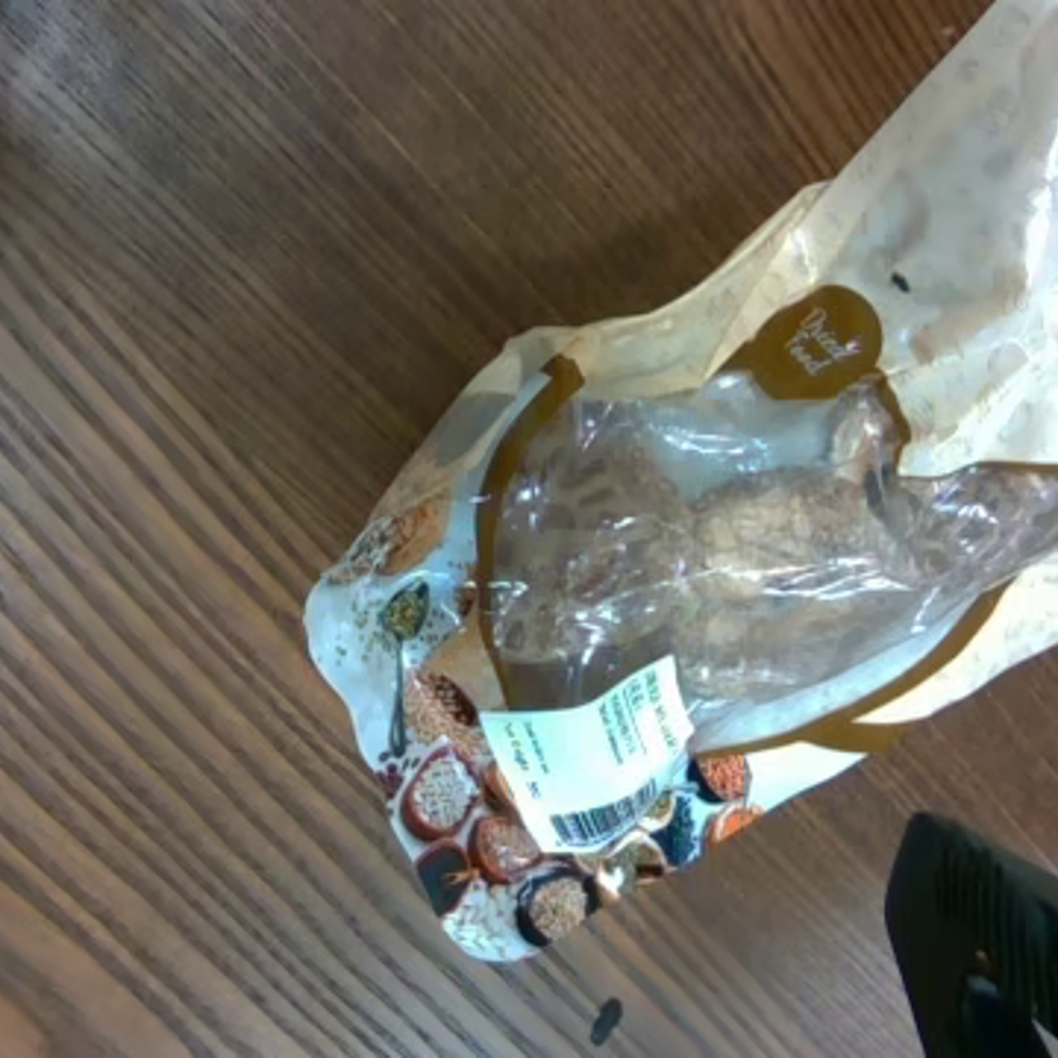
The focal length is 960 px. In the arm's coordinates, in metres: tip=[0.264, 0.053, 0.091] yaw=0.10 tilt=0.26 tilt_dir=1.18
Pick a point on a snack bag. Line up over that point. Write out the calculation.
Snack bag: at (771, 501)
Going straight down, the gripper lands at: (361, 629)
Gap right in the image ≈ 0.073 m
Gap up in the image ≈ 0.022 m
Image right, in the arm's axes = (cos(yaw), sin(yaw)) = (cos(0.10), sin(0.10)) = (0.995, 0.100)
Image up, in the arm's axes = (-sin(yaw), cos(yaw)) = (-0.100, 0.995)
Move = gap right × image right + gap up × image up = 0.073 × (0.995, 0.100) + 0.022 × (-0.100, 0.995) = (0.070, 0.029) m
New position = tip + move = (0.264, 0.053) + (0.070, 0.029) = (0.334, 0.082) m
Distance to move = √(0.070² + 0.029²) = 0.076 m
Lined up to begin with (within 0.02 m)? 0.076 ≥ 0.02, so no
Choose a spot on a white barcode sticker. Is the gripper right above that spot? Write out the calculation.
White barcode sticker: at (595, 759)
Going straight down, the gripper lands at: (361, 629)
Gap right in the image ≈ 0.045 m
Gap up in the image ≈ -0.030 m
Image right, in the arm's axes = (cos(yaw), sin(yaw)) = (cos(0.10), sin(0.10)) = (0.995, 0.100)
Image up, in the arm's axes = (-sin(yaw), cos(yaw)) = (-0.100, 0.995)
Move = gap right × image right + gap up × image up = 0.045 × (0.995, 0.100) + (-0.030) × (-0.100, 0.995) = (0.048, -0.025) m
New position = tip + move = (0.264, 0.053) + (0.048, -0.025) = (0.312, 0.028) m
Distance to move = √(0.048² + (-0.025)²) = 0.054 m
Lined up (within 0.02 m)? 0.054 ≥ 0.02, so no
